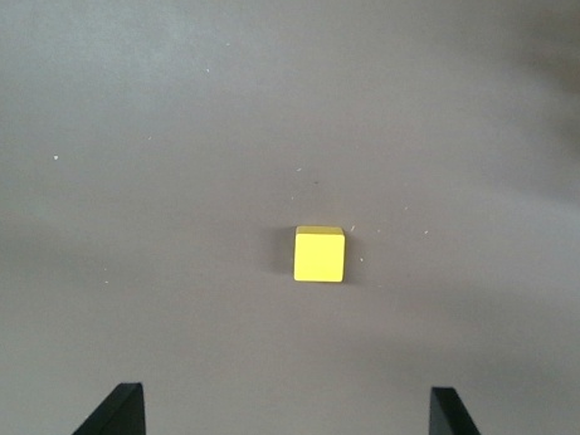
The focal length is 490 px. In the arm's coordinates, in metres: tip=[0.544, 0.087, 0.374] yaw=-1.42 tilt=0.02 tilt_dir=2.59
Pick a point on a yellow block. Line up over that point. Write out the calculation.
Yellow block: at (321, 253)
Going straight down, the gripper lands at: (313, 239)
Gap right in the image ≈ 0.008 m
Gap up in the image ≈ -0.015 m
Image right, in the arm's axes = (cos(yaw), sin(yaw)) = (cos(-1.42), sin(-1.42)) = (0.150, -0.989)
Image up, in the arm's axes = (-sin(yaw), cos(yaw)) = (0.989, 0.150)
Move = gap right × image right + gap up × image up = 0.008 × (0.150, -0.989) + (-0.015) × (0.989, 0.150) = (-0.014, -0.010) m
Goal = tip + move = (0.544, 0.087) + (-0.014, -0.010) = (0.530, 0.077) m
Length of the move = √((-0.014)² + (-0.010)²) = 0.017 m
Lined up to begin with (within 0.02 m)? 0.017 < 0.02, so yes
